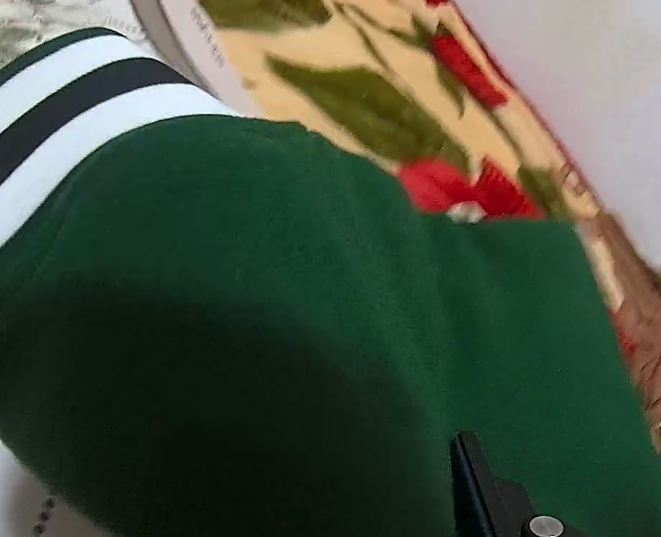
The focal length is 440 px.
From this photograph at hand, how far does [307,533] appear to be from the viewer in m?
0.07

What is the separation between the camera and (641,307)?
1.786ft

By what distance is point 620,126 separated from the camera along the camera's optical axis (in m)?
0.74

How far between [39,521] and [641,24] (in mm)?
1075

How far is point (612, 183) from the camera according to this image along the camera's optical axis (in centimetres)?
79.4

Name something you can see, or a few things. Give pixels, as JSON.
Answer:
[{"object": "red floral blanket", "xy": [380, 79]}, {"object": "dark green fleece garment", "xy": [265, 330]}]

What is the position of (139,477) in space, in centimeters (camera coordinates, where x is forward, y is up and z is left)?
(7.0, -3.8, 3.8)

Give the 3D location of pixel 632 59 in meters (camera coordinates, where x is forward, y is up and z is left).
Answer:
(0.667, 0.464, -0.596)

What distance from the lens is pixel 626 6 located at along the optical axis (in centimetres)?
62.7

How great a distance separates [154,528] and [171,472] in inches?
0.51

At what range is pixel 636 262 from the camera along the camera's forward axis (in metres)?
0.60

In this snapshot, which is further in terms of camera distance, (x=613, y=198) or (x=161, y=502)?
(x=613, y=198)

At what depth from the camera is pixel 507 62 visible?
83.0cm

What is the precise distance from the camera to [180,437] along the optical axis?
7.2 centimetres

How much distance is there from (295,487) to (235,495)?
0.01 m

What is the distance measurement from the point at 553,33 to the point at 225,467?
3.262 feet
